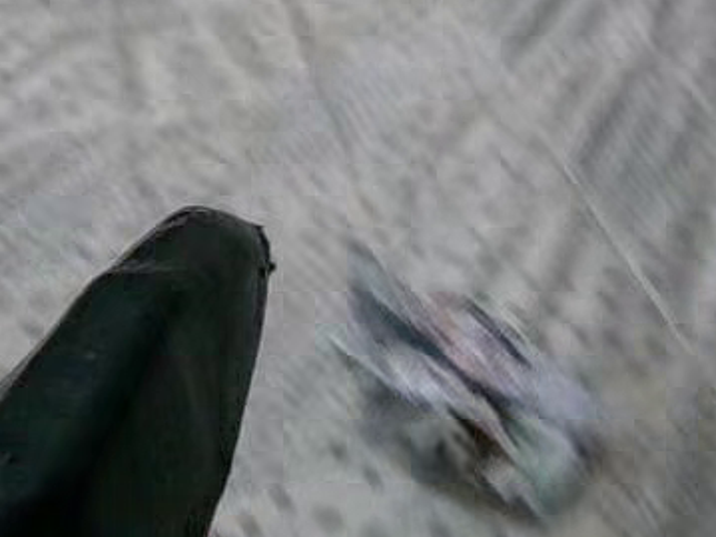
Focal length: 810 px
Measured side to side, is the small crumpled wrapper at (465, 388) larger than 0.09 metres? nope
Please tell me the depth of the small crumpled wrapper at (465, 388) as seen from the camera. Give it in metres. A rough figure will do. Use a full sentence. The small crumpled wrapper at (465, 388) lies at roughly 0.27 metres from the camera.
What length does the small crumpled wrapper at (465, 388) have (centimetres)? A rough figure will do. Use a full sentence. The estimate for the length of the small crumpled wrapper at (465, 388) is 10 centimetres.
